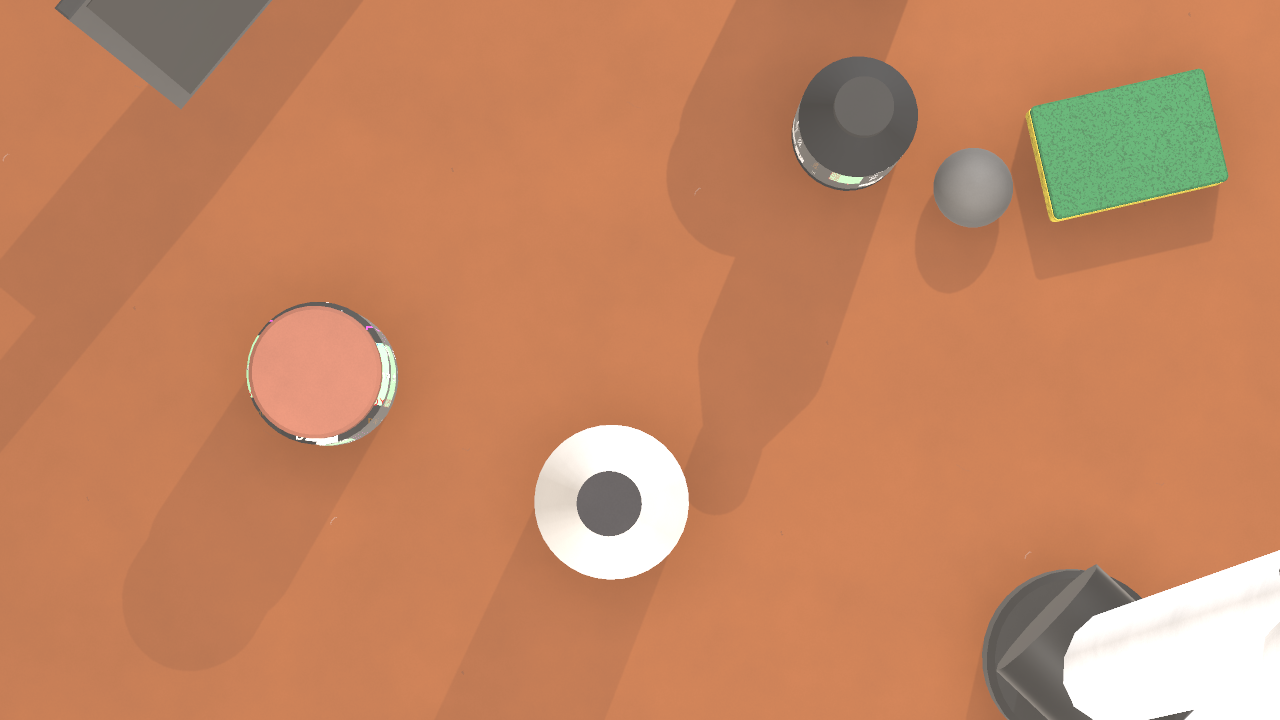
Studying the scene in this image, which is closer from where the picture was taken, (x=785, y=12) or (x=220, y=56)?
(x=220, y=56)

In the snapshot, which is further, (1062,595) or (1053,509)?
(1053,509)

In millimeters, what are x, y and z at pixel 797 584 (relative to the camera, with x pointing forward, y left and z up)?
(1962, -85, -122)

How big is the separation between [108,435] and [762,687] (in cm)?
38.0

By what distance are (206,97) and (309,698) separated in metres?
0.331

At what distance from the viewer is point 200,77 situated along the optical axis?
1.843 m

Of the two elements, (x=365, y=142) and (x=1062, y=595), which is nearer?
(x=1062, y=595)

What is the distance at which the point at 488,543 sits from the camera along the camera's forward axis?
1.963 metres

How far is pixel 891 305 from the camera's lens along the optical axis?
1.966 meters

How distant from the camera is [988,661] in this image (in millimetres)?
1928

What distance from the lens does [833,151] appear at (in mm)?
1851

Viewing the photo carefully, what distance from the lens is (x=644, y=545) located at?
1.750 m

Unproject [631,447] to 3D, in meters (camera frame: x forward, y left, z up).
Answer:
(1.756, 0.004, -0.042)

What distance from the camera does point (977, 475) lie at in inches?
77.30

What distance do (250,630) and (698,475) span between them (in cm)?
25.7

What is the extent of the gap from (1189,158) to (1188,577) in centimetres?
22.7

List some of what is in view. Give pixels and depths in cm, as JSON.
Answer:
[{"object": "ball", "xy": [973, 187], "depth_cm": 192.6}, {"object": "bottle", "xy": [611, 502], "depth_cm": 166.2}]

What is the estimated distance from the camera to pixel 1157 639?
63.07 inches
